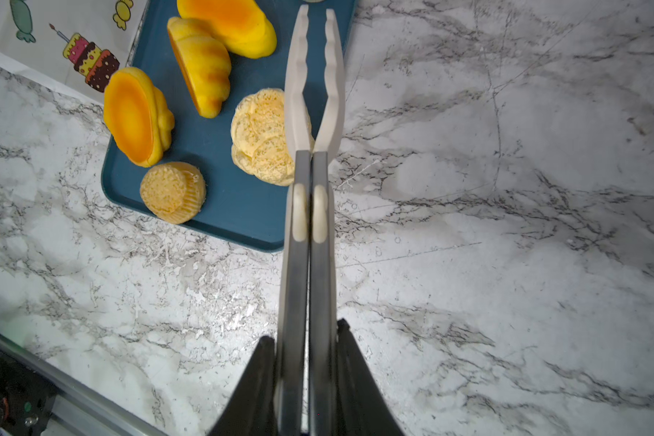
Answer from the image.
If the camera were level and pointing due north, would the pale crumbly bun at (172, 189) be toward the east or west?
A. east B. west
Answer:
B
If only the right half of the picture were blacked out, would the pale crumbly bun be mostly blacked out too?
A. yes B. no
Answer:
B
